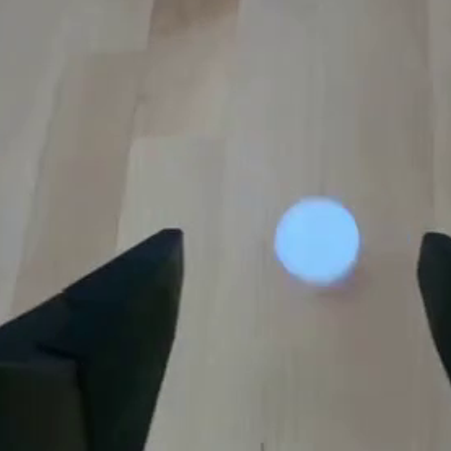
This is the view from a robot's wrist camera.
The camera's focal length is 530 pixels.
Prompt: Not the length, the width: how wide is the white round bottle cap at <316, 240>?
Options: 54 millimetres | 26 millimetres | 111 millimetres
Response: 26 millimetres

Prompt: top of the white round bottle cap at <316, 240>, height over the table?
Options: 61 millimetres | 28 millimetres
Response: 61 millimetres

